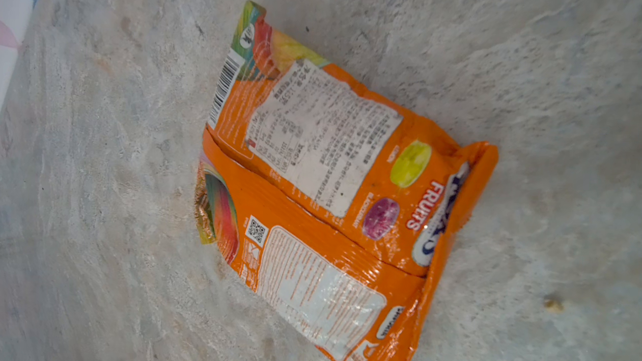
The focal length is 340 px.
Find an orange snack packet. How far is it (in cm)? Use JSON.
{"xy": [340, 189], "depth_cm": 14.3}
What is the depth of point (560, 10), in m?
0.121
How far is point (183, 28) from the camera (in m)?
0.224
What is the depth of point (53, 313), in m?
0.434
